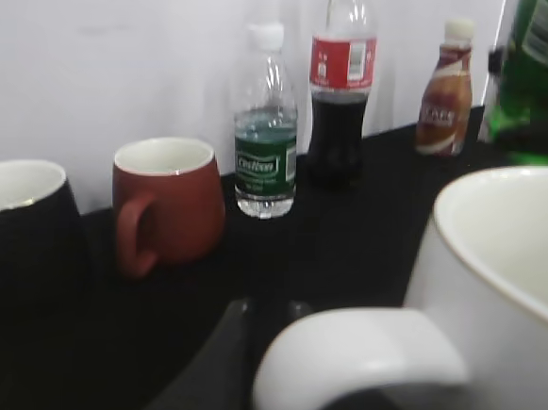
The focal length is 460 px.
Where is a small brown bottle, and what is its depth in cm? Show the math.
Location: (447, 90)
Opposite edges: (436, 155), (462, 19)
Size in the image = √((462 - 436)² + (155 - 19)²) = 138 px
Actual size ≈ 14.5 cm
Depth = focal length · actual size / size in the image = 460 · 14.5 / 138 = 48.3 cm
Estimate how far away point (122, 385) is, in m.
0.262
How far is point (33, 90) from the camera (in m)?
0.399
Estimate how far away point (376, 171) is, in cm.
50.5
